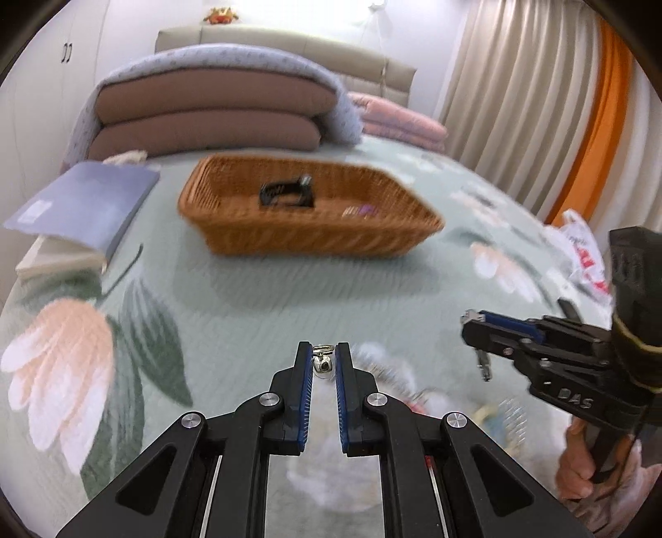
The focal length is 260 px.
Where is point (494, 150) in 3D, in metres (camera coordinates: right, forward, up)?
(1.265, 1.421, 0.996)

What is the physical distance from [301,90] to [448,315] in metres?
0.618

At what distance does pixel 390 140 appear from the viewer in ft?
3.924

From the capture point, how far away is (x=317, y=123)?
0.679 m

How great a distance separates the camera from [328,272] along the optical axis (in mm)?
259

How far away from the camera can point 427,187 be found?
0.606 metres

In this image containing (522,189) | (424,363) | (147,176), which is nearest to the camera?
(424,363)

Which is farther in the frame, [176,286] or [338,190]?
[338,190]

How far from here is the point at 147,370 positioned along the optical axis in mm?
142

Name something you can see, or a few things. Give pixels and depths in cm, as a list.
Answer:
- wicker basket [310,215]: 20.9 cm

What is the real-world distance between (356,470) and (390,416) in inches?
3.95

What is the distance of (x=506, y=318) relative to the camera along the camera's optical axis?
0.135 meters

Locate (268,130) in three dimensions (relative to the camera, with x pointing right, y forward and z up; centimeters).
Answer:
(-14.0, 53.5, 37.3)

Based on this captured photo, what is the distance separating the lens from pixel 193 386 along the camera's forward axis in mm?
146

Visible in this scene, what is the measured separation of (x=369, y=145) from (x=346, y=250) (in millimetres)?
829

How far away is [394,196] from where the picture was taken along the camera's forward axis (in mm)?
350

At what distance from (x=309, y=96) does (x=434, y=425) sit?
70.8 cm

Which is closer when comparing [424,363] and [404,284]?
[424,363]
